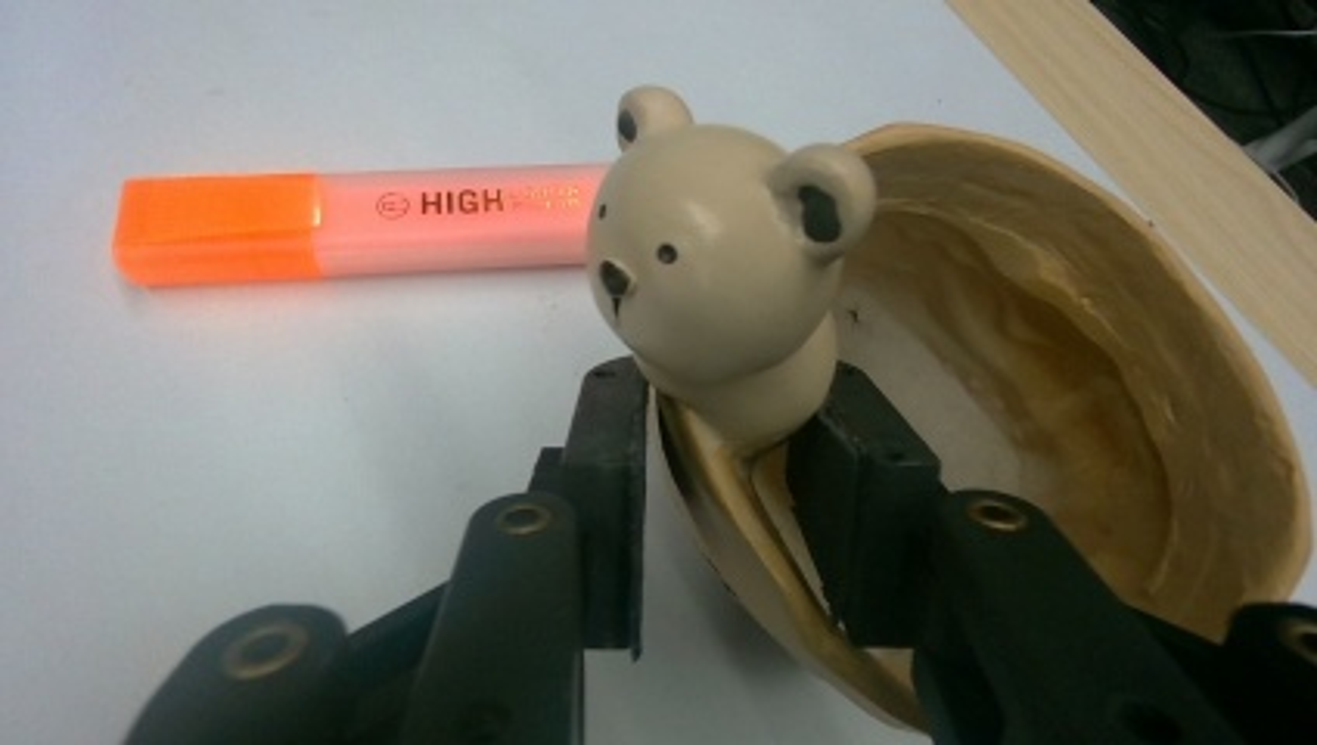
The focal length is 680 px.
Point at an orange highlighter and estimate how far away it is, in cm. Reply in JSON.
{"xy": [281, 225], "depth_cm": 14.7}
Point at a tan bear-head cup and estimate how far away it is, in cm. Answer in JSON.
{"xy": [728, 221], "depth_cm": 6.5}
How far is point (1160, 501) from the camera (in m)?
0.11
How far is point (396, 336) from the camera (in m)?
0.16
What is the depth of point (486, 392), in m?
0.15
